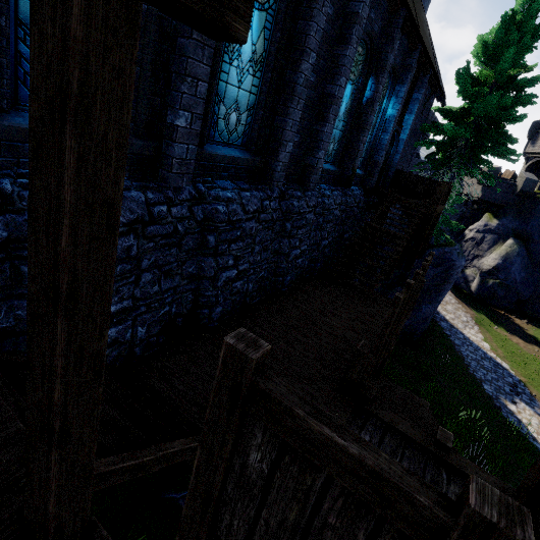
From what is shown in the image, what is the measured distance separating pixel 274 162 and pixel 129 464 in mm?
6270

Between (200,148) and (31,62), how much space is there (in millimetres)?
4775

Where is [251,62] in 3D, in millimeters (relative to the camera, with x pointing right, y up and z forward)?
(-374, 4092, 6174)

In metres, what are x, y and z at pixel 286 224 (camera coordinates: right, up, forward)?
(0.46, 1.25, 8.76)

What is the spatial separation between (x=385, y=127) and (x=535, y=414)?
1553 cm

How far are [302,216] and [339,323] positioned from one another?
3131mm

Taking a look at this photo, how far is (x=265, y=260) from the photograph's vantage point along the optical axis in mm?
8524

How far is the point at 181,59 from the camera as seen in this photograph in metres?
4.68

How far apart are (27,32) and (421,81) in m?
16.2

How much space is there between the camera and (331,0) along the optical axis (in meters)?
7.17

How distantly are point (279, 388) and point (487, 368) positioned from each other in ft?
71.8

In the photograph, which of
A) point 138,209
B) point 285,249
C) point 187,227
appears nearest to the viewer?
point 138,209

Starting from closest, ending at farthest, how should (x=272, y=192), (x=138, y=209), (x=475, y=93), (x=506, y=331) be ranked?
1. (x=138, y=209)
2. (x=272, y=192)
3. (x=475, y=93)
4. (x=506, y=331)

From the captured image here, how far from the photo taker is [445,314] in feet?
77.5

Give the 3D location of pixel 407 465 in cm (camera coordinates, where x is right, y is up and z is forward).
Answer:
(217, -305, 525)

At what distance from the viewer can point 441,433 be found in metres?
5.67

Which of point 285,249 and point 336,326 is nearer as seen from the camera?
point 336,326

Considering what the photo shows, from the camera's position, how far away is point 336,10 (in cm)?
748

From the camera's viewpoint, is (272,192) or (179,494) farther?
(272,192)

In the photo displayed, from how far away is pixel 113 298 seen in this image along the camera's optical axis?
5057mm

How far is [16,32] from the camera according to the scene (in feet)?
11.4

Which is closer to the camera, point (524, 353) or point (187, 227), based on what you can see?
point (187, 227)

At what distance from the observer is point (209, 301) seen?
6943 millimetres
